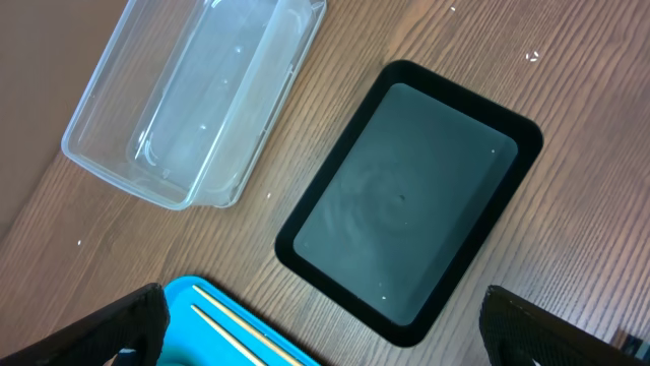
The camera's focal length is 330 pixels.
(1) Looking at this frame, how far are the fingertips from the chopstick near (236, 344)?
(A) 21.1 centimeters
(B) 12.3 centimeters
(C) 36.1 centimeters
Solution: C
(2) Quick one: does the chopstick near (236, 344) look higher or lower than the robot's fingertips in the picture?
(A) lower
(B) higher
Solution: A
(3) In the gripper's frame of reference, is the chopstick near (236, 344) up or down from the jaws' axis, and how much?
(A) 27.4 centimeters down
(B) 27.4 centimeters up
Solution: A
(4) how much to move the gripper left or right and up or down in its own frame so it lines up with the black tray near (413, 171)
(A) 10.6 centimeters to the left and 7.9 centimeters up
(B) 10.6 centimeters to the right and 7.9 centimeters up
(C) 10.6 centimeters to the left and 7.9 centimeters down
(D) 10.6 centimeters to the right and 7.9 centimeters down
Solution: D
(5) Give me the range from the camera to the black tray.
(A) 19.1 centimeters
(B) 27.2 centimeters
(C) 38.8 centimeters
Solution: C
